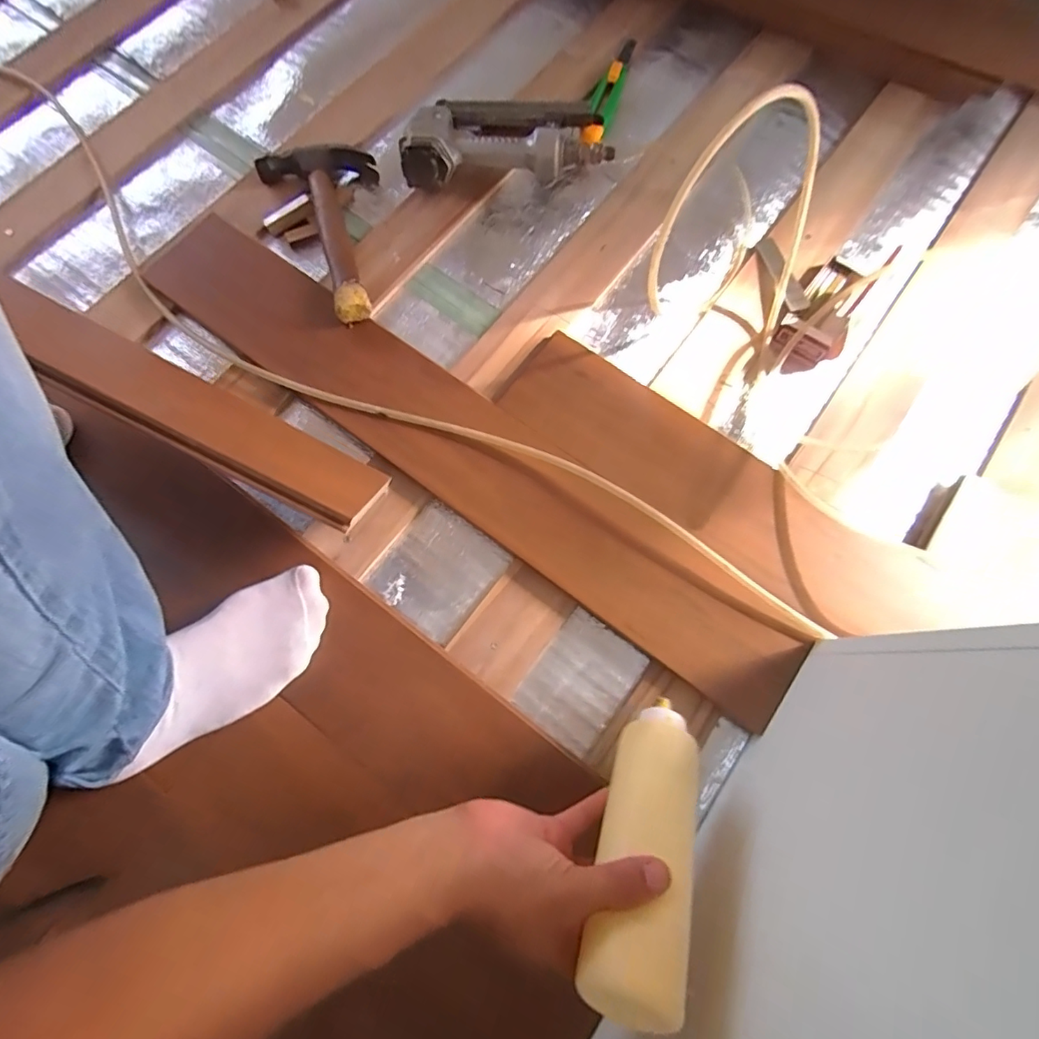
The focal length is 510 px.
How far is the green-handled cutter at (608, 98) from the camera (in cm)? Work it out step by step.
Edge pixels: (626, 40), (590, 144)
Actual size parallel to the image plane ≈ 15.0 cm
Size in the image = √((626 − 590)² + (144 − 40)²) = 110 px
Depth = focal length × actual size / size in the image = 510 × 15.0 / 110 = 69.5 cm
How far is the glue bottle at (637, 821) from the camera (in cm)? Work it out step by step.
Edge pixels: (659, 699), (637, 1031)
Actual size parallel to the image plane ≈ 22.9 cm
Size in the image = √((659 − 637)² + (1031 − 699)²) = 333 px
Depth = focal length × actual size / size in the image = 510 × 22.9 / 333 = 35.1 cm
